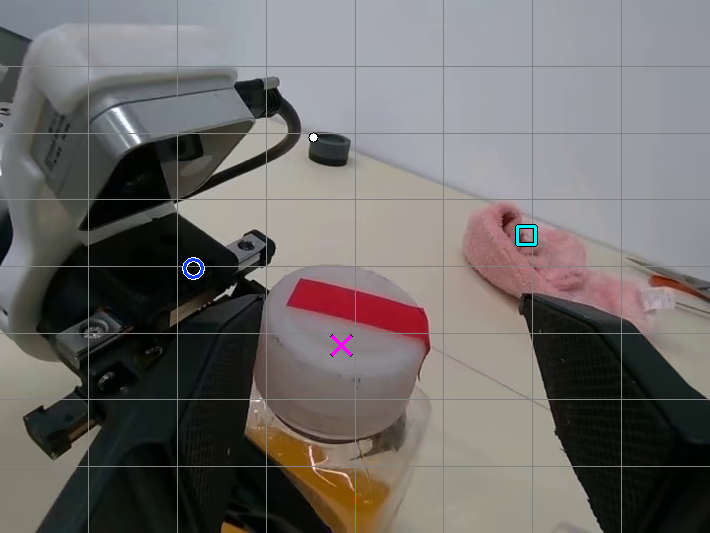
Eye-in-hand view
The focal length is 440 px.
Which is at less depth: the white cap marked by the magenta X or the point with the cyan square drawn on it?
the white cap marked by the magenta X
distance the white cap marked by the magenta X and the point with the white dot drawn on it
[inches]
22.6 in
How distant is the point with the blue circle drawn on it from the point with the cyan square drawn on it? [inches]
14.0 in
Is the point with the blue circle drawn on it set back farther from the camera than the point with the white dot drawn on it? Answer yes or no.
no
